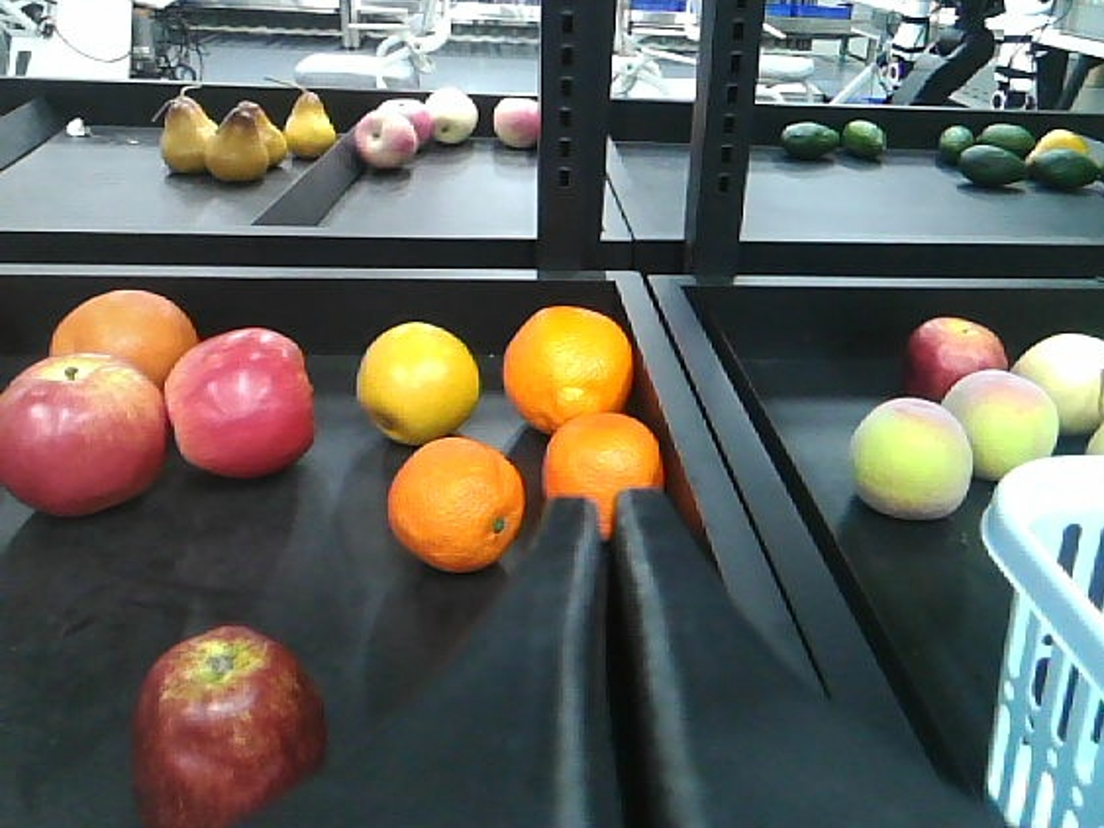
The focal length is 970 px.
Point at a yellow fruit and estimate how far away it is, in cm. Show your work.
Pixel: (416, 371)
Endpoints: (375, 340), (460, 425)
Size in pixels = √((460 - 375)² + (425 - 340)²) = 120 px
Physical size ≈ 8.1 cm
Distance from the camera = focal length · physical size / size in pixels = 970 · 8.1 / 120 = 65.5 cm
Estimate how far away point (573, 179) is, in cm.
80.4
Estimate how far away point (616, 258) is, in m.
0.91
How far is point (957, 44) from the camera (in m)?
2.61
